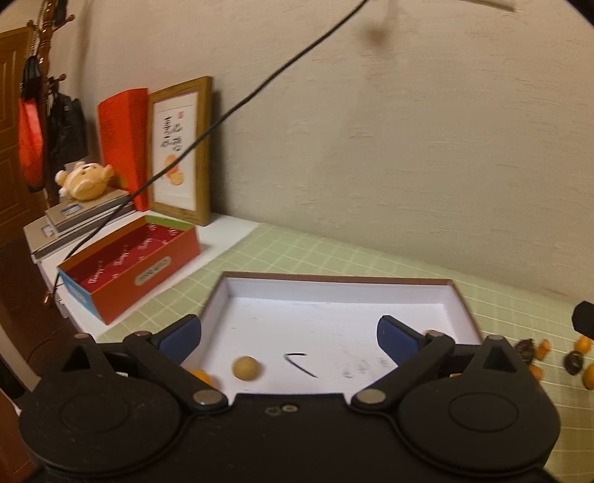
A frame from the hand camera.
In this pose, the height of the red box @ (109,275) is 5.9 cm.
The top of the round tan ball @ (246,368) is 2.3 cm above the work surface.
